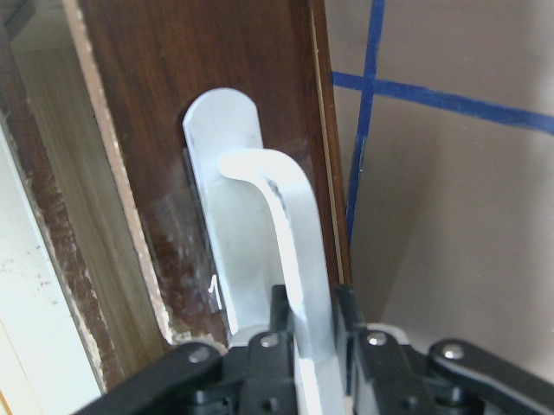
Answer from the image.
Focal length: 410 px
Which object lies further away from the lens, the white bar handle at <290, 217> or the spot at <395, 273>?
the spot at <395, 273>
Find the depth of the spot at <336, 41>.
27.9 centimetres
the spot at <383, 132> further from lens than the spot at <280, 342>
True or false?
true
Distance of the white bar handle at <290, 217> relative to the spot at <383, 132>?
17.4 centimetres
